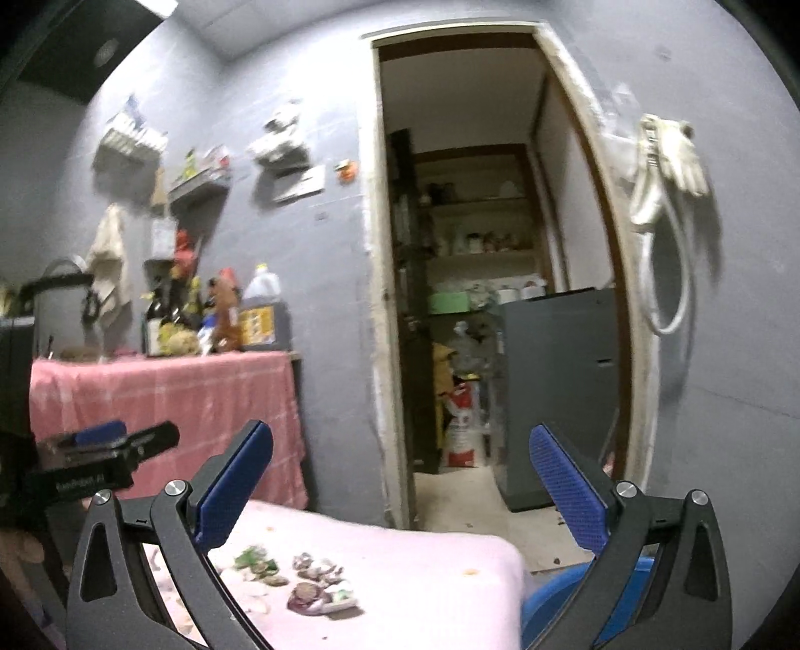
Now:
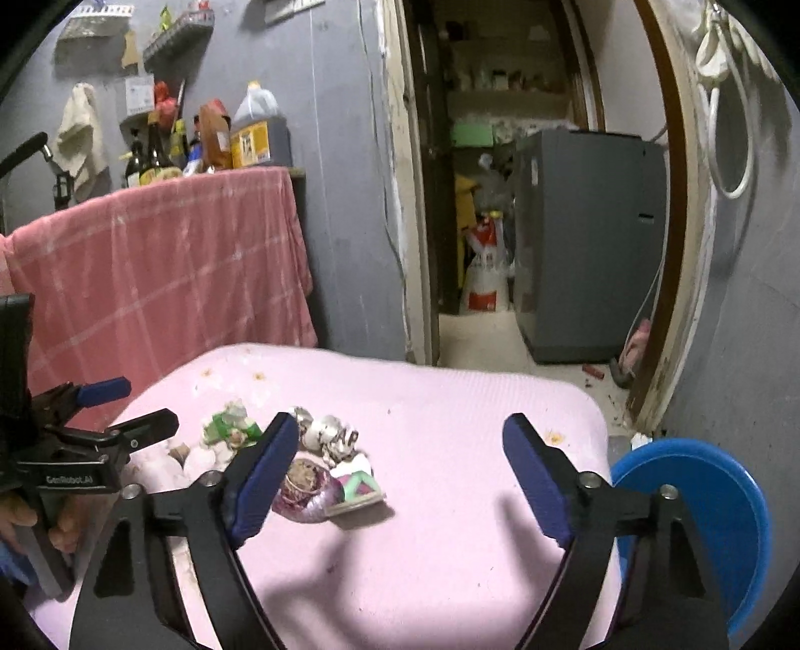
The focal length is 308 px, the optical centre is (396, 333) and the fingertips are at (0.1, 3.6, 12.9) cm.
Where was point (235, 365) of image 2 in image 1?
[250, 518]
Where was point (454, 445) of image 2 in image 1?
[404, 577]
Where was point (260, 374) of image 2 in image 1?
[271, 527]
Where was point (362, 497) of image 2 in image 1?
[344, 602]
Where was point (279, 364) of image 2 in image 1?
[284, 521]
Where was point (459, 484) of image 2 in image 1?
[406, 597]
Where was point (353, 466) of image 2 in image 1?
[339, 586]
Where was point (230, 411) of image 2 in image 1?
[256, 550]
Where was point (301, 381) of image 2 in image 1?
[301, 535]
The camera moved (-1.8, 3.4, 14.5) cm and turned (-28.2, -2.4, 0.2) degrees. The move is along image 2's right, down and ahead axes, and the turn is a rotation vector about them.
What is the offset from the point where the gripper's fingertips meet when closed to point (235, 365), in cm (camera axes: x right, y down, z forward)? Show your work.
Match in image 1: (250, 518)
Lens distortion: too large to triangulate
Depth ~ 30.5 cm
Right of the camera ~ -17.8 cm
Down from the camera ~ 3.5 cm
From the fingertips = (right, down, depth) - fingertips = (-17.8, 3.5, 30.5) - (0.1, 3.6, 12.9) = (-17.9, -0.1, 17.6) cm
If I closed now, would that point be between the fingertips? no
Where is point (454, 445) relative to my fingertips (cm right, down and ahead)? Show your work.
Match in image 1: (404, 577)
Lens distortion: too large to triangulate
Depth ~ 19.9 cm
Right of the camera ~ 3.9 cm
Down from the camera ~ 7.7 cm
From the fingertips = (right, down, depth) - fingertips = (3.9, 7.7, 19.9) - (0.1, 3.6, 12.9) = (3.8, 4.1, 7.0) cm
If I closed now, would that point be between the fingertips? no
